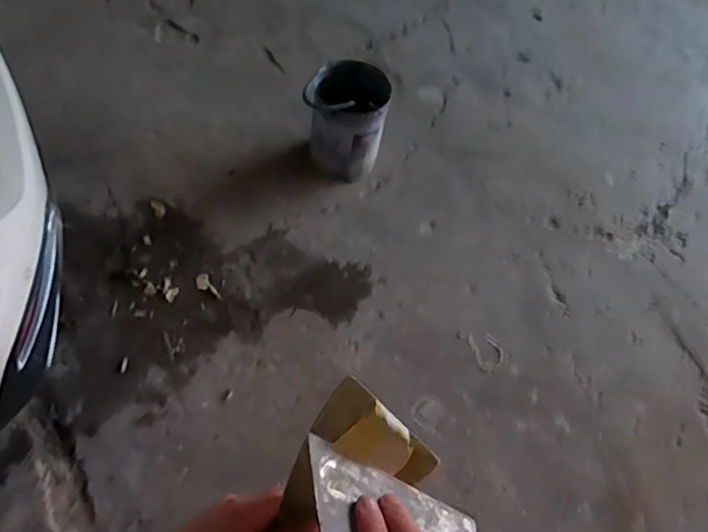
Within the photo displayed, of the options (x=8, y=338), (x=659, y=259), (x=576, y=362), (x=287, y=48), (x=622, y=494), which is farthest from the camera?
(x=287, y=48)

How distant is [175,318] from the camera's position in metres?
1.668

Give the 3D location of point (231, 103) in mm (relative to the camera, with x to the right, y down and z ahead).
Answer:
(-533, -709, 2255)

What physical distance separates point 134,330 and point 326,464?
1.462 metres

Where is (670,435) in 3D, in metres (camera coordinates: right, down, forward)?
(0.974, 0.523, 1.611)

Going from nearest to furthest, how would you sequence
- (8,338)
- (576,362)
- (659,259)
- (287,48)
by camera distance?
(8,338) → (576,362) → (659,259) → (287,48)

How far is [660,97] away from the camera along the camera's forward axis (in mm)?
2412

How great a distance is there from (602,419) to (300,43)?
6.179 feet

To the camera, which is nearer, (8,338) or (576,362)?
(8,338)

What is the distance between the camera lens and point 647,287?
191.1 centimetres

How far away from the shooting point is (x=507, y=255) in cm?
185.4

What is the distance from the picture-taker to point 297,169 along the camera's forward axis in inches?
78.57

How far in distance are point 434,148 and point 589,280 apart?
0.769 metres

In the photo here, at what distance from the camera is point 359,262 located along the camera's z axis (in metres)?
1.810

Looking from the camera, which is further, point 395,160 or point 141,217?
point 395,160

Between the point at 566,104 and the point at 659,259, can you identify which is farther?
the point at 566,104

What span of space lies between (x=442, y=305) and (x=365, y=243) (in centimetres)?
34.3

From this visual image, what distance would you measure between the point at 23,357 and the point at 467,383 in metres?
1.206

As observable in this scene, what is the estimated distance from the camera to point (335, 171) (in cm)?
200.0

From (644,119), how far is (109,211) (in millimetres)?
2276

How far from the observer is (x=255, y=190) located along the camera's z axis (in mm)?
1934

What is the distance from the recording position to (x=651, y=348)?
180.3 cm

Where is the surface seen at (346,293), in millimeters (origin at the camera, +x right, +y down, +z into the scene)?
(-27, 95, 1761)
